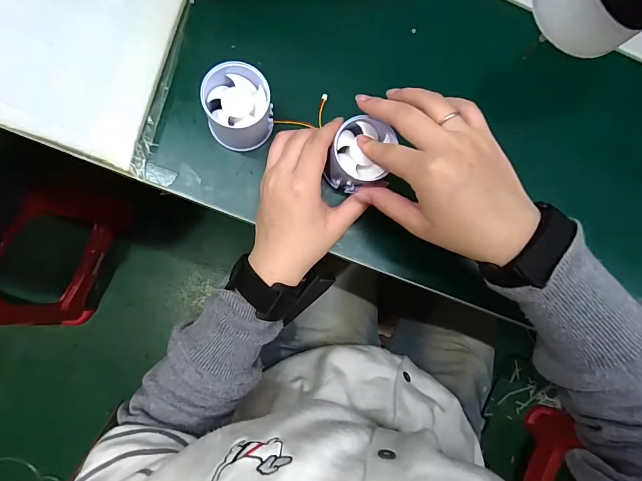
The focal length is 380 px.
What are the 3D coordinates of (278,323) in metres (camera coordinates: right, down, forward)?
(-0.038, 0.073, 0.333)

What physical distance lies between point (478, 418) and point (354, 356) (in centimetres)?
22.1

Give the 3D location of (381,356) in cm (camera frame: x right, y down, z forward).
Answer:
(7.5, 14.4, 47.1)

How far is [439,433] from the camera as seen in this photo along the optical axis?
42.3 cm

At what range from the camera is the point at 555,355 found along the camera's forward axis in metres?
0.272

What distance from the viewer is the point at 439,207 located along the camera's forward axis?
239 mm

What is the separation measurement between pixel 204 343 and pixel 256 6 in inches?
11.87

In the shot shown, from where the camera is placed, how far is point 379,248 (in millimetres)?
350

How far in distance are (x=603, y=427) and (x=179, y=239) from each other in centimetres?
99.0

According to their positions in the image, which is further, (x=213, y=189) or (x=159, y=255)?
(x=159, y=255)

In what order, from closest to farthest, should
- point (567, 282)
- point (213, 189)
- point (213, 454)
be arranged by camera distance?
point (567, 282) < point (213, 454) < point (213, 189)

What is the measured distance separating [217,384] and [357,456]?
0.413 ft

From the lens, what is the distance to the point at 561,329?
9.82 inches

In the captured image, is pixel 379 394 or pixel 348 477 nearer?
pixel 348 477

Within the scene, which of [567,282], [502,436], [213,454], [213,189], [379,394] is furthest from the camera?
[502,436]

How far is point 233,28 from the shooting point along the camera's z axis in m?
0.340

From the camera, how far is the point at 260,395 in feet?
1.522

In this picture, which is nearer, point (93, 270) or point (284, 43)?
point (284, 43)

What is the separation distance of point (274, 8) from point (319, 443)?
36.4 cm

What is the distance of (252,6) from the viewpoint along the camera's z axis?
0.343 meters

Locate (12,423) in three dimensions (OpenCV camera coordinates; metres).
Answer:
(-0.815, 0.484, 1.002)

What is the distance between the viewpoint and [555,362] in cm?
27.4

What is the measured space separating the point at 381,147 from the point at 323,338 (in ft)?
1.065
